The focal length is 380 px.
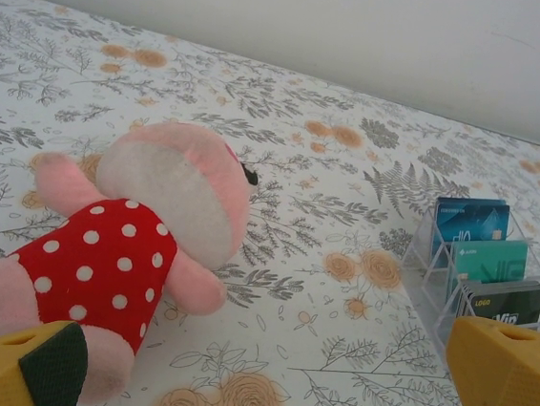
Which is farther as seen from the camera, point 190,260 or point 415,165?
point 415,165

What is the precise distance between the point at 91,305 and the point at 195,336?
8.5 cm

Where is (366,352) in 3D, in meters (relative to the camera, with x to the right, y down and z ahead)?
(0.073, 0.112, 0.285)

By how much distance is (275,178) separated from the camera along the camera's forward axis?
38.2 centimetres

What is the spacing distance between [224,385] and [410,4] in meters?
0.555

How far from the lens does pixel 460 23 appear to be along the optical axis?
563 millimetres

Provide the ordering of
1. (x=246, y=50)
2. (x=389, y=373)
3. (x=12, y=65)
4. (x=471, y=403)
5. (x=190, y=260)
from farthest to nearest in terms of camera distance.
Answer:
(x=246, y=50) > (x=12, y=65) > (x=389, y=373) > (x=190, y=260) > (x=471, y=403)

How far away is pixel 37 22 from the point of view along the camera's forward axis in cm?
43.3

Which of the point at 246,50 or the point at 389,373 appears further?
the point at 246,50

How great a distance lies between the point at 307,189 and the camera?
1.268 feet

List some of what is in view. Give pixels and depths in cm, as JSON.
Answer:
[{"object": "pink plush toy", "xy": [147, 226], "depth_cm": 21.8}]

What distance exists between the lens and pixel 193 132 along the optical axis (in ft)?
0.818

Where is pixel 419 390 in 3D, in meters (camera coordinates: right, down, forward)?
(0.109, 0.137, 0.279)

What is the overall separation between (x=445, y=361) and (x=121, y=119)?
360 mm

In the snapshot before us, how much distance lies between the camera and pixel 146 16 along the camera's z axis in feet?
1.790

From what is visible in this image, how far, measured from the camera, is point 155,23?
0.553 metres

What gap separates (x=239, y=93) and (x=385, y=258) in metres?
0.263

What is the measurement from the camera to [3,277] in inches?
6.90
